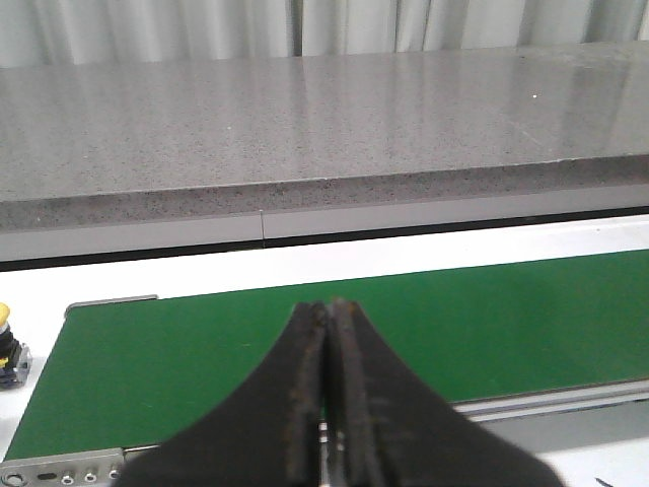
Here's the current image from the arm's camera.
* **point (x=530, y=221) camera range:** 67.6 cm
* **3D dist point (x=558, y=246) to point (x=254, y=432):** 63.9 cm
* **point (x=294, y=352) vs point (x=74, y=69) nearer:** point (x=294, y=352)
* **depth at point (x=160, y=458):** 6.0 cm
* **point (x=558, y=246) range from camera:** 63.0 cm
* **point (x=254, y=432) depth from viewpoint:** 6.6 cm
